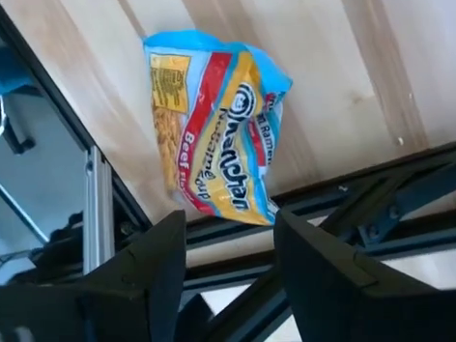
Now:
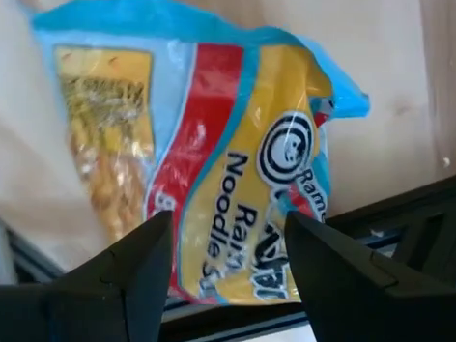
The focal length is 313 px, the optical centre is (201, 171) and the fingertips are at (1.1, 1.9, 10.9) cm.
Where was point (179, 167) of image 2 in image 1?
[197, 117]
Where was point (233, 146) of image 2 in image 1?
[222, 104]
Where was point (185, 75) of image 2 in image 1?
[202, 68]
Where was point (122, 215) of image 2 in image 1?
[169, 146]
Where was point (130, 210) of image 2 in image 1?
[174, 143]
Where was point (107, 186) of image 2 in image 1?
[165, 130]
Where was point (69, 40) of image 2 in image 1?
[157, 51]
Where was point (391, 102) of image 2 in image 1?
[348, 94]
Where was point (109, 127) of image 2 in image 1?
[169, 95]
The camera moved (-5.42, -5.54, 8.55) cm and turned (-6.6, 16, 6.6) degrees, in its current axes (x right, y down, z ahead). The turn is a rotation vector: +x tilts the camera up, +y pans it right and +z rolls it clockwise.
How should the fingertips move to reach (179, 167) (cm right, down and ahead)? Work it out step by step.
In image 1: (197, 117)
Lens distortion: small
Corrected for the turn = (197, 117) rotated by (6.6, -16, -6.6) degrees = (97, 81)
Shift in y = 81 - 167 = -86 px
Pixels from centre = 81 - 171 = -90 px
Depth = (focal length * move down - pixels from centre * move ahead) / shift = (313 * (-5.54) - (-90) * 8.55) / (-86) = (-1734.02 - (-769.5)) / (-86) = -964.52 / (-86) = 11.2 cm
Right of the camera = (x - centre x) * depth / focal length = (179 - 201) * 11.2 / 313 = -0.8 cm
Down from the camera = (y - centre y) * depth / focal length = (167 - 171) * 11.2 / 313 = -0.1 cm
From the fingertips = (right, down, depth) - fingertips = (-0.8, -0.1, 11.2) - (1.1, 1.9, 10.9) = (-1.9, -2.0, 0.3) cm
Would the fingertips close on that exact spot? maybe
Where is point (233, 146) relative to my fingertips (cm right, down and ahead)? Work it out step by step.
In image 1: (222, 104)
Lens distortion: small
Corrected for the turn = (222, 104) rotated by (6.6, -16, -6.6) degrees = (122, 66)
Shift in x = 122 - 233 = -111 px
Pixels from centre = 122 - 201 = -79 px
Depth = (focal length * move right - pixels from centre * move ahead) / shift = (313 * (-5.42) - (-79) * 8.55) / (-111) = (-1696.46 - (-675.45)) / (-111) = -1021.01 / (-111) = 9.2 cm
Right of the camera = (x - centre x) * depth / focal length = (233 - 201) * 9.2 / 313 = 0.9 cm
Down from the camera = (y - centre y) * depth / focal length = (146 - 171) * 9.2 / 313 = -0.7 cm
From the fingertips = (right, down, depth) - fingertips = (0.9, -0.7, 9.2) - (1.1, 1.9, 10.9) = (-0.2, -2.6, -1.7) cm
Would the fingertips close on that exact spot? no
